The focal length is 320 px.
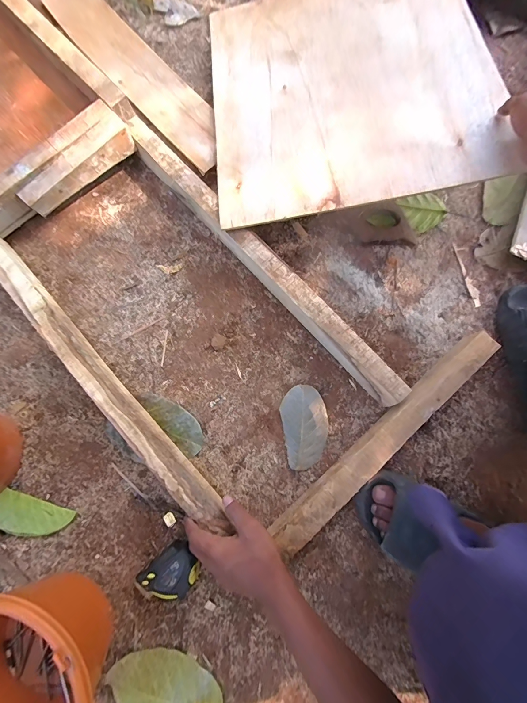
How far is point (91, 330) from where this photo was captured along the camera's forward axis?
575 millimetres

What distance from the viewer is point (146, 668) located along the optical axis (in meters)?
0.459

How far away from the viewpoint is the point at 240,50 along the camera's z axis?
2.136ft

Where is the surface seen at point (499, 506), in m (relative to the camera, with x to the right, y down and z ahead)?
(0.381, 0.250, 0.521)

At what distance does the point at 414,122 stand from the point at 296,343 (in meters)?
0.413

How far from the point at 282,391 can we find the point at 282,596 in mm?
285

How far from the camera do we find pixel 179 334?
0.578 metres

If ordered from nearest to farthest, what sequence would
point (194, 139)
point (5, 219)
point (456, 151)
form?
1. point (456, 151)
2. point (5, 219)
3. point (194, 139)

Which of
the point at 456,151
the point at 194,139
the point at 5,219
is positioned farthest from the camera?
the point at 194,139

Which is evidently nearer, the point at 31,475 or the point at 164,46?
the point at 31,475

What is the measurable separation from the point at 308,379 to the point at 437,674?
41.1 cm

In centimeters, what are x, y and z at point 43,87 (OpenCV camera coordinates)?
(-43.3, -52.0, 63.7)

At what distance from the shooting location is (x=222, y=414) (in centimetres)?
55.1

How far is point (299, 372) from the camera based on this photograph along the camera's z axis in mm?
568

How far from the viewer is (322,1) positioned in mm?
640

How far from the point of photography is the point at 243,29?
0.662 m

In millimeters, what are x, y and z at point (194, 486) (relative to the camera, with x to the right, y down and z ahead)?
(-102, 200, 478)

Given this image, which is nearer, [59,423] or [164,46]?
[59,423]

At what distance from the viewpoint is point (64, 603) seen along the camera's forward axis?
0.504 meters

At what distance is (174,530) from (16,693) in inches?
11.07

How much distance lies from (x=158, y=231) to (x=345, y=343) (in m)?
0.410

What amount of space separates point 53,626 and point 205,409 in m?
0.310
